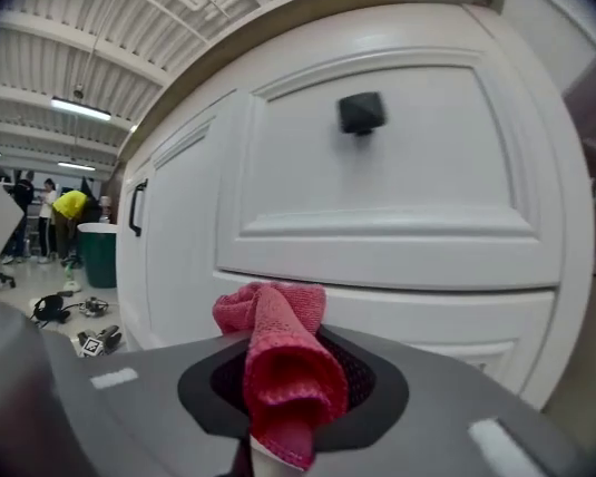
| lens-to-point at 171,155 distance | 25 cm |
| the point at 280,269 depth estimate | 13 cm |
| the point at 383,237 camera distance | 10 cm |
